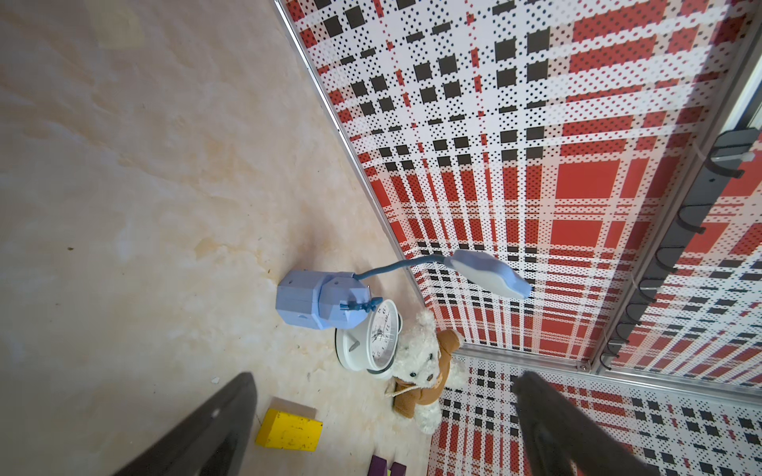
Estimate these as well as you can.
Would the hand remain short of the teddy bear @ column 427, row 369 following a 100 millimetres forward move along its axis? yes
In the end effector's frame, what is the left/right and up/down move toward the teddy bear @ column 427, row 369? 80 millimetres to the right / 343 millimetres down
